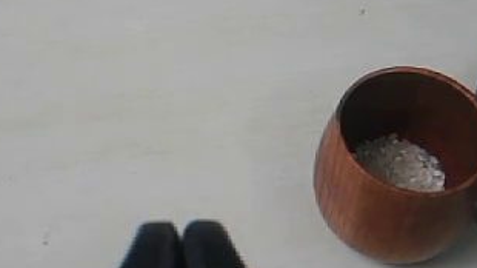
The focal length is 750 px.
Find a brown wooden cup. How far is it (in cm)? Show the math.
Location: (394, 224)
Edges: (372, 256), (433, 72)
Apparent size = √((433 - 372)² + (256 - 72)²) = 194 px
Physical size ≈ 9.0 cm
Distance from the camera = focal length × physical size / apparent size = 750 × 9.0 / 194 = 34.8 cm
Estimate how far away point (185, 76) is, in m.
0.449
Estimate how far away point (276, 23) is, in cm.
47.0
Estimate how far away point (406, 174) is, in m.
0.384
